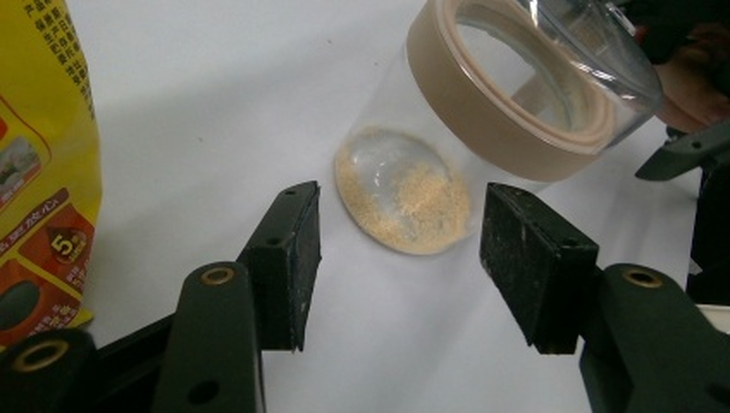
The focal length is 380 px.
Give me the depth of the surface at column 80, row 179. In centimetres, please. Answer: Approx. 9.8 cm.
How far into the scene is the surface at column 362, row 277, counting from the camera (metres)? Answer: Approx. 0.168 m.
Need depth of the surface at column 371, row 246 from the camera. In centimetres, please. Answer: Approx. 17.7 cm.
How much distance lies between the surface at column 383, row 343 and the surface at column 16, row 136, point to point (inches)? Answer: Approx. 5.3 in.
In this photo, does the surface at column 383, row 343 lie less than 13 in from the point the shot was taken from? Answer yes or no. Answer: Yes.
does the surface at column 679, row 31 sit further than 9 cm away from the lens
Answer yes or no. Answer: Yes.
